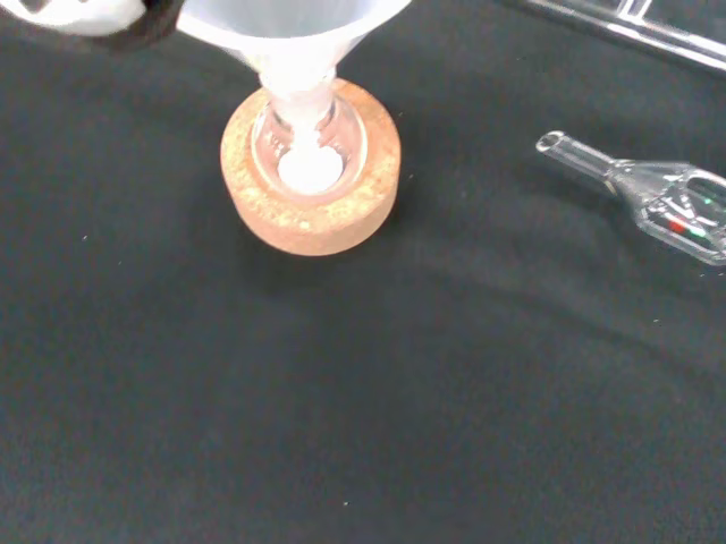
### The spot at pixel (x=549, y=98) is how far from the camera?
I'd say 34.9 centimeters.

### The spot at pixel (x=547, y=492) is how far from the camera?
I'd say 28.4 centimeters.

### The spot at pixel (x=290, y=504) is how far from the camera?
I'd say 28.0 centimeters.

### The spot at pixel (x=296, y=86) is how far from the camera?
I'd say 24.2 centimeters.

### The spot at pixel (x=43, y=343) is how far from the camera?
I'd say 29.9 centimeters.

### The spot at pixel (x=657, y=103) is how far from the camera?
I'd say 34.9 centimeters.

